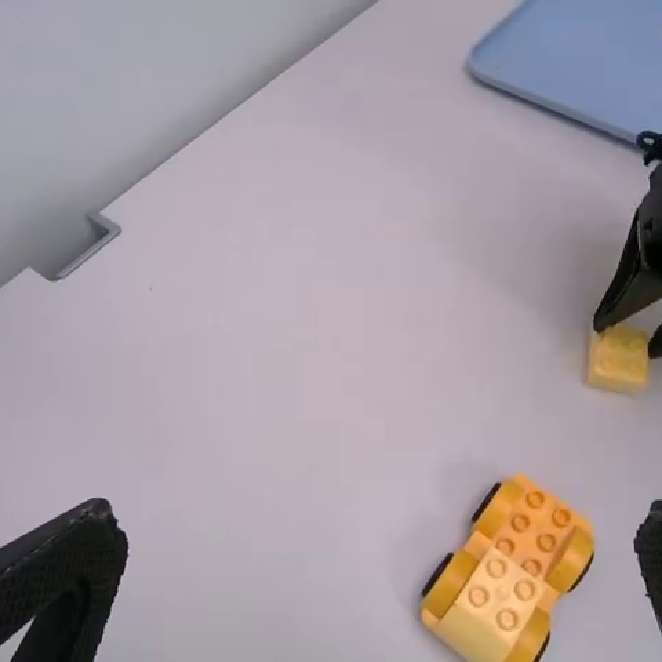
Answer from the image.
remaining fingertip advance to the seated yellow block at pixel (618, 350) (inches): 9
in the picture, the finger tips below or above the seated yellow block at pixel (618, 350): below
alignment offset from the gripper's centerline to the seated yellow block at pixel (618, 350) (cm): 16 right / 9 down
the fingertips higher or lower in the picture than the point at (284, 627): higher
